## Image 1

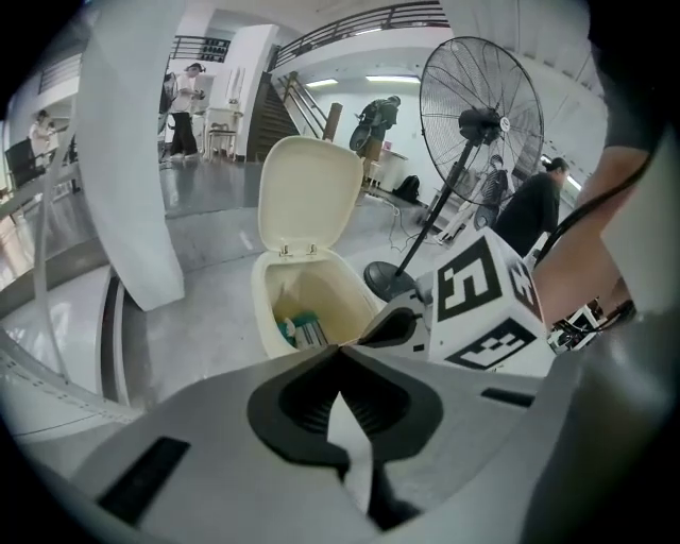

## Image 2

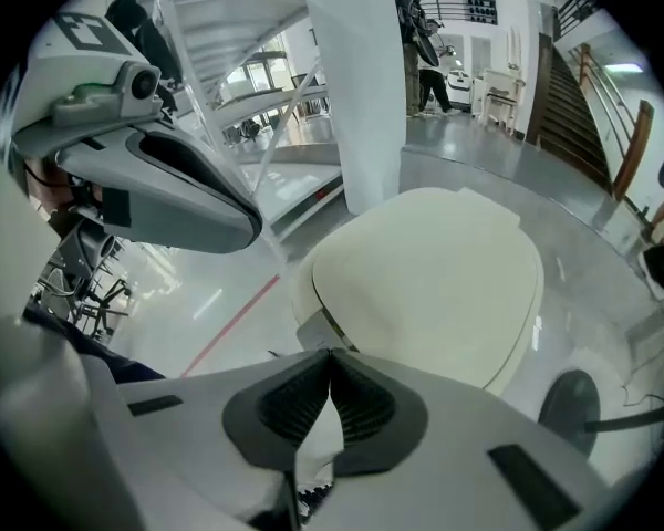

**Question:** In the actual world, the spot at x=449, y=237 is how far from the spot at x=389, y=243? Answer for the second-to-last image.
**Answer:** I get 1.43 m.

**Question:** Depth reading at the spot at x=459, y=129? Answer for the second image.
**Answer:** Estimated at 0.76 m.

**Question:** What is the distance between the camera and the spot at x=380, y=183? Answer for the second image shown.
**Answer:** That's 0.71 m.

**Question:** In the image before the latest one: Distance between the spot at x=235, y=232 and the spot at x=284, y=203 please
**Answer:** Roughly 0.61 m.

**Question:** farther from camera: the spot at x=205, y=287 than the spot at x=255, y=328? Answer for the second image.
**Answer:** yep

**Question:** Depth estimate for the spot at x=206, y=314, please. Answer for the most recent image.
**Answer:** It's roughly 0.69 m from the lens.

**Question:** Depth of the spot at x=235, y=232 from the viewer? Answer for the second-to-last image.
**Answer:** Looks like 0.72 m.

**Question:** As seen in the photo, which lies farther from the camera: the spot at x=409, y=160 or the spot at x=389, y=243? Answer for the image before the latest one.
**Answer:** The spot at x=409, y=160 is deeper.

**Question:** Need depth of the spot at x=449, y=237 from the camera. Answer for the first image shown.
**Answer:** 2.28 m from the camera.

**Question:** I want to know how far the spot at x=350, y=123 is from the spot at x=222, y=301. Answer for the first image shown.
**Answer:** I get 4.78 m.

